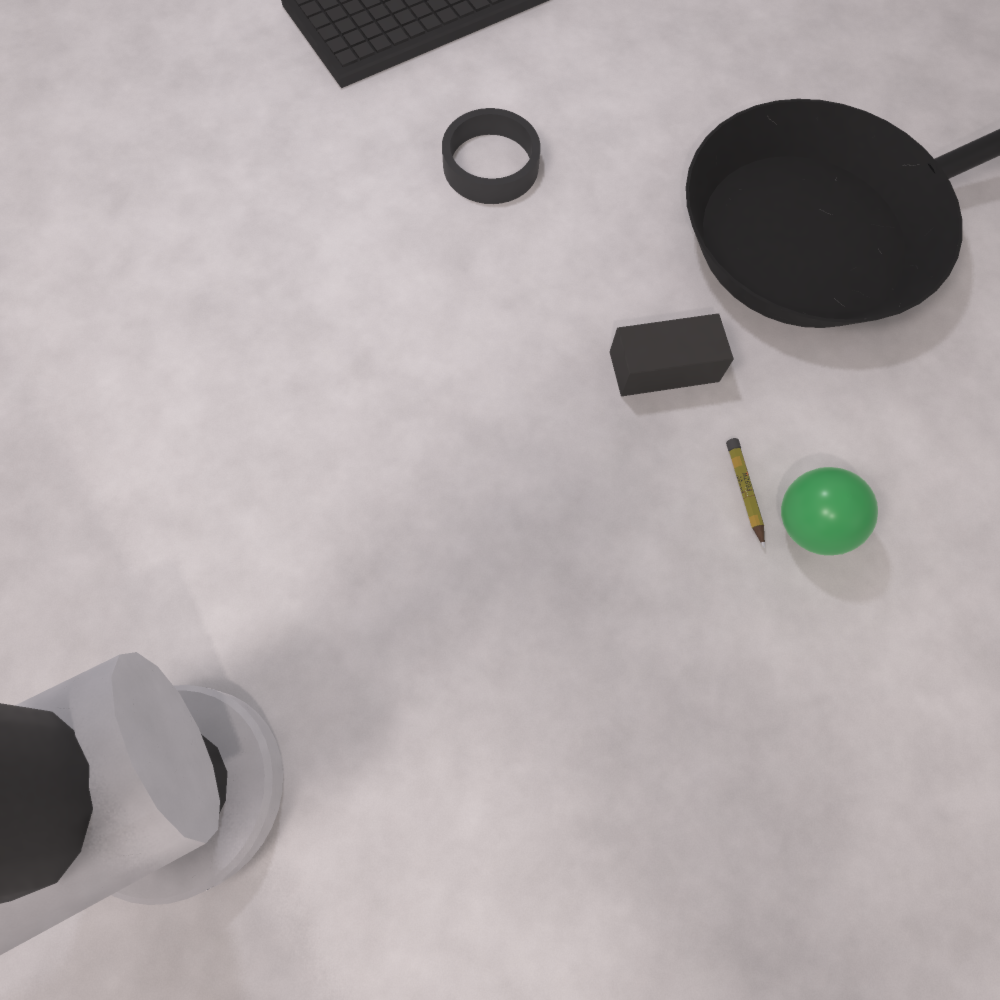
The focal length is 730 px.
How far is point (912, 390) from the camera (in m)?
0.63
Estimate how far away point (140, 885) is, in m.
0.46
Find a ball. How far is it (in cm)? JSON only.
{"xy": [829, 511], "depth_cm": 52.0}
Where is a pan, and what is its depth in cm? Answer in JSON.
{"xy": [826, 211], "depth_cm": 68.3}
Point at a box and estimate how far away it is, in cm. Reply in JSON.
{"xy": [670, 354], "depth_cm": 58.6}
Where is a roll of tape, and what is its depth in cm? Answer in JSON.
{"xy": [498, 127], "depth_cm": 70.0}
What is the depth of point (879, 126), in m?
0.67
